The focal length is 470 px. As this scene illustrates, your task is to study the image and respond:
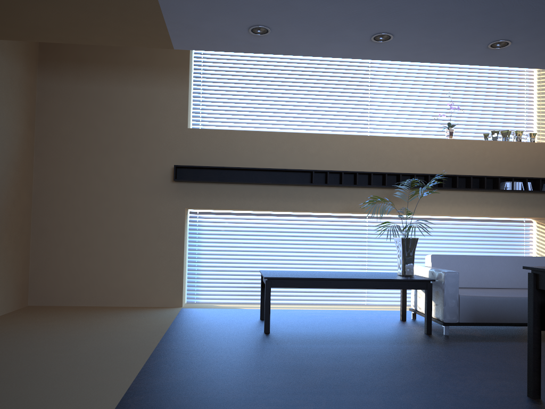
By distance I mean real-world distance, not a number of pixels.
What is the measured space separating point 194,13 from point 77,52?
3190 millimetres

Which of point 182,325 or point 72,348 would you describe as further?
point 182,325

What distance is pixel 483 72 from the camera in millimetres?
7492

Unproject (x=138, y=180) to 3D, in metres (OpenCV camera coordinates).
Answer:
(-1.88, -0.52, 6.64)

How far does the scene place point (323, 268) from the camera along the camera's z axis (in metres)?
7.17

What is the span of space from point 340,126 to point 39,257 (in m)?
4.76

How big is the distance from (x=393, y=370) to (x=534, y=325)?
1.11 m

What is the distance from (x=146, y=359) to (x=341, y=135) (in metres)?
4.31

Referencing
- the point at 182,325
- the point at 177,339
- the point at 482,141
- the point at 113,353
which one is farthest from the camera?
the point at 482,141

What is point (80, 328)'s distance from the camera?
510cm

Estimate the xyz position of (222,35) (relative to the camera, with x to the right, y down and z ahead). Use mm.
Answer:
(-501, -1801, 4697)

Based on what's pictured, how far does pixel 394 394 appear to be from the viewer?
3.21 meters

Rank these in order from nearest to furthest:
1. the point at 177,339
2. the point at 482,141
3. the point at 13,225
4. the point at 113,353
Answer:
the point at 113,353 → the point at 177,339 → the point at 13,225 → the point at 482,141

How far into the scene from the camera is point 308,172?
6774mm

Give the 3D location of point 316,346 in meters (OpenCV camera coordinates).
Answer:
(0.42, 1.24, 4.53)

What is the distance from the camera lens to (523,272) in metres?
6.04

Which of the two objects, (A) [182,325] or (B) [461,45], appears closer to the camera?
(B) [461,45]

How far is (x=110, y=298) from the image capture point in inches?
258

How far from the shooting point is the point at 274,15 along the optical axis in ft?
13.9

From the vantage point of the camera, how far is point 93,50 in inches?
262

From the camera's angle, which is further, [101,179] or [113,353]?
[101,179]

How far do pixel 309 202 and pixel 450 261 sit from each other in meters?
2.07

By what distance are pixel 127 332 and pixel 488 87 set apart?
644 centimetres
